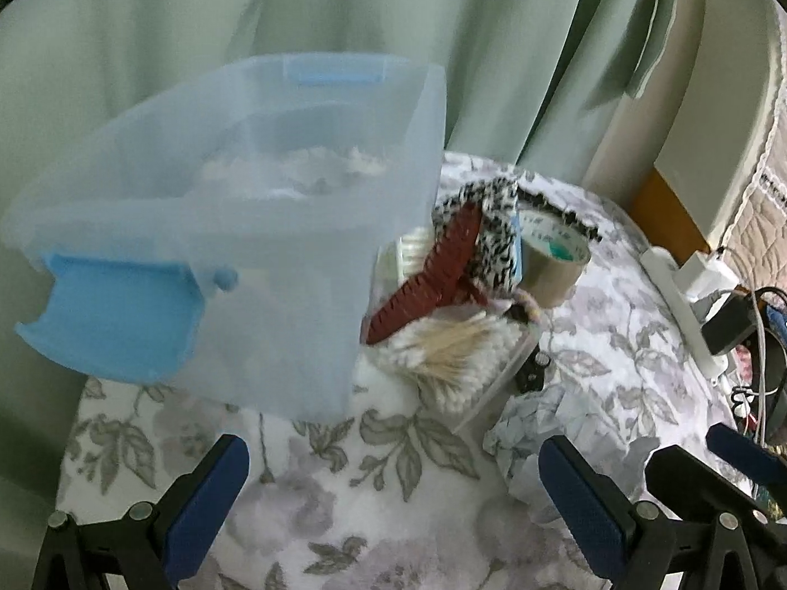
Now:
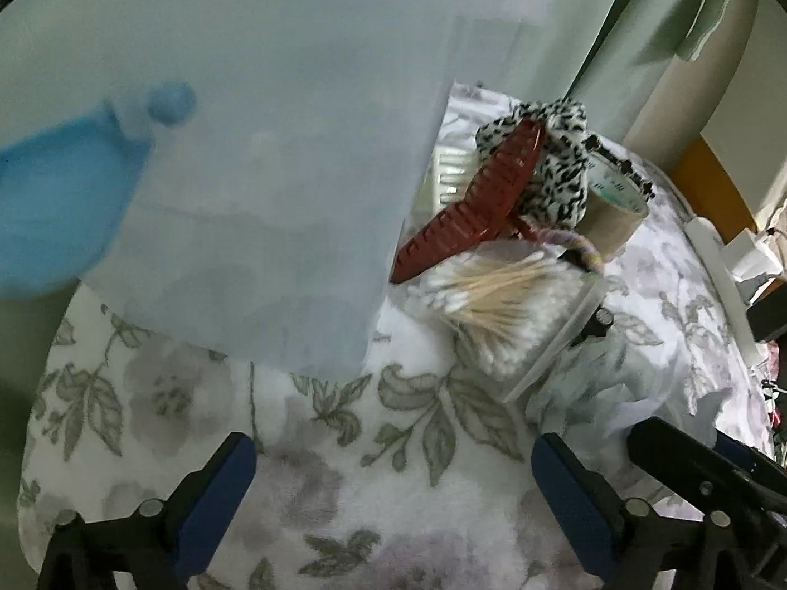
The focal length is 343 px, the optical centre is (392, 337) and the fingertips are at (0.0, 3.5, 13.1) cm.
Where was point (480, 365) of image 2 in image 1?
[437, 406]
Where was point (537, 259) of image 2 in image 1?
[480, 318]
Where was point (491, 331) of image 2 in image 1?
[443, 379]
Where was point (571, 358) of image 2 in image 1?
[515, 406]
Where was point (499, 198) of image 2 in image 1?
[448, 270]
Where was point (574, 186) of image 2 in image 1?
[505, 258]
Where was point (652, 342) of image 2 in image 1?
[600, 372]
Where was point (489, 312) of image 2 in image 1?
[441, 364]
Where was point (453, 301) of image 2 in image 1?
[413, 358]
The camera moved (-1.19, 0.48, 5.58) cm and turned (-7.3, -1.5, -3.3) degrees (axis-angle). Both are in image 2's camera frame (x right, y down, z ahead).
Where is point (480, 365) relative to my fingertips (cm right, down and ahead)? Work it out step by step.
Match in image 1: (437, 406)
Lens distortion: small
Corrected for the turn = (437, 406) rotated by (7.3, 1.5, 3.3) degrees = (443, 364)
Disparity in x = 443 - 480 = -37 px
Pixels from centre = 443 - 392 = 51 px
Depth = (focal length × move right - pixels from centre × move ahead) / disparity = (343 × (-1.19) - 51 × 5.58) / (-37) = (-408.17 - 284.58) / (-37) = -692.75 / (-37) = 18.7 cm
Right of the camera = (x - centre x) × depth / focal length = (480 - 392) × 18.7 / 343 = 4.8 cm
Down from the camera = (y - centre y) × depth / focal length = (365 - 337) × 18.7 / 343 = 1.5 cm
From the fingertips = (right, down, depth) - fingertips = (4.8, 1.5, 18.7) - (0.0, 3.5, 13.1) = (4.8, -2.0, 5.6) cm
Between the fingers? no
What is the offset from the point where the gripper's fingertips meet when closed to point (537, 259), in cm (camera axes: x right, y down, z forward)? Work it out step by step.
Match in image 1: (480, 318)
Lens distortion: too large to triangulate
Depth by eye ≈ 18.4 cm
Right of the camera ≈ 8.5 cm
Down from the camera ≈ -4.6 cm
From the fingertips = (right, down, depth) - fingertips = (8.5, -4.6, 18.4) - (0.0, 3.5, 13.1) = (8.5, -8.1, 5.3) cm
Between the fingers? no
